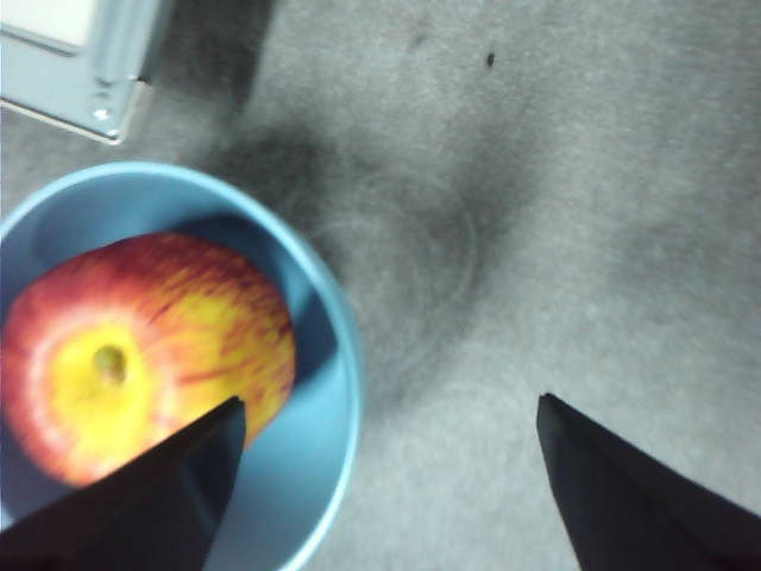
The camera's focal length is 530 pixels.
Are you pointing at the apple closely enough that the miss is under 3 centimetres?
No.
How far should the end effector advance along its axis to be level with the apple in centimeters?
1.5 centimetres.
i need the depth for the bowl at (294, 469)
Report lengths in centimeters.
17.0 centimetres.
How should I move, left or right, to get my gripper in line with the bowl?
Left.
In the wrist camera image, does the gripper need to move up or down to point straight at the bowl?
Down.
